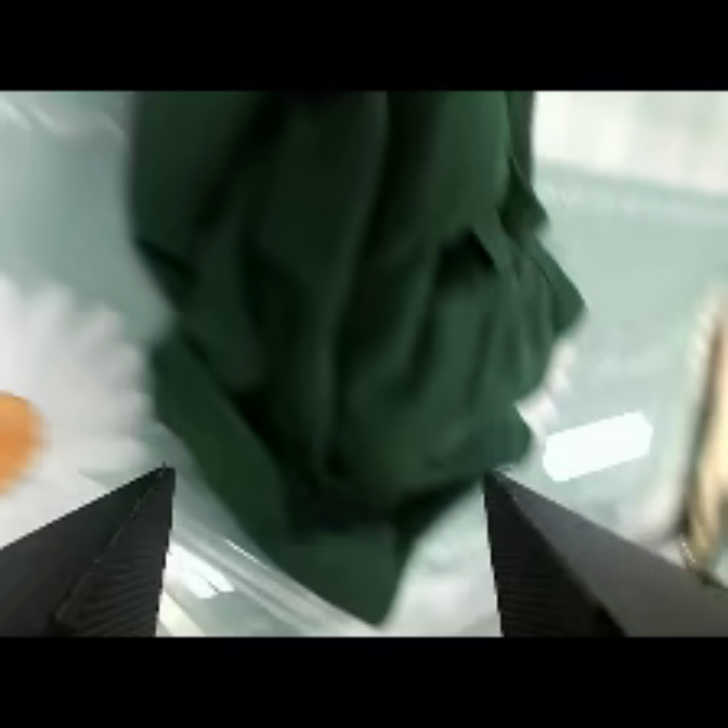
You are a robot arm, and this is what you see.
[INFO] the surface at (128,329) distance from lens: 28.3 centimeters
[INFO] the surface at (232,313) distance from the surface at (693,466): 55.0 centimeters
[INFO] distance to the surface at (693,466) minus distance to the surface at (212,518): 37.9 centimeters
